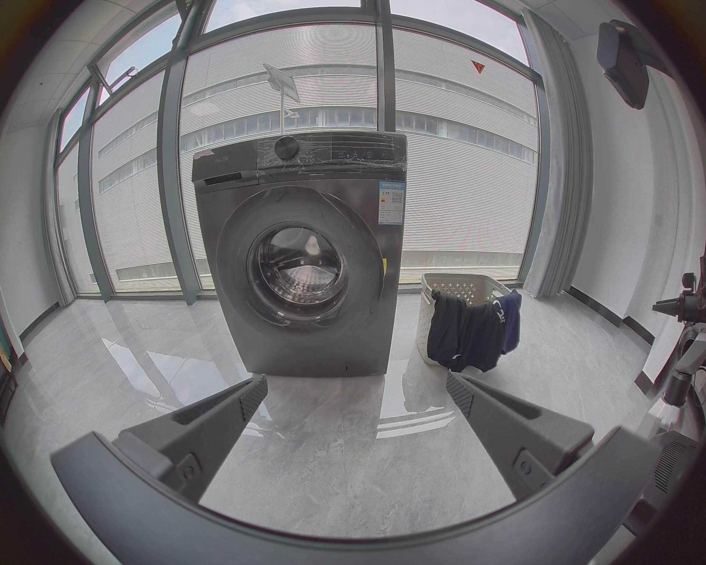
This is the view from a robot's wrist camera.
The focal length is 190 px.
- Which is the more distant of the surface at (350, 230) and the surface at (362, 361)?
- the surface at (362, 361)
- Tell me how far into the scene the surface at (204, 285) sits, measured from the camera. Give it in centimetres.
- 134.1 centimetres
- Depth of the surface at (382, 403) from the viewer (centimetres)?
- 62.5 centimetres
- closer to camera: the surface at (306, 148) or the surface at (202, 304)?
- the surface at (306, 148)
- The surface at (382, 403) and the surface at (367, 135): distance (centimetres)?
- 83.7 centimetres
